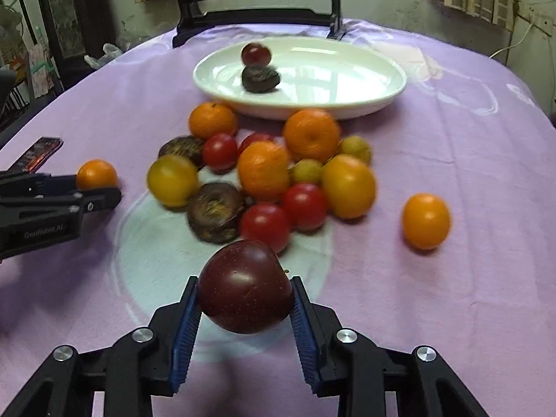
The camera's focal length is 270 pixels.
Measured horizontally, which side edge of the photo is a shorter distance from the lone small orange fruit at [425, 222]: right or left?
right

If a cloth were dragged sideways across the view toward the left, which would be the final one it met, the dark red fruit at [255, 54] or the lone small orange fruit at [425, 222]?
the dark red fruit

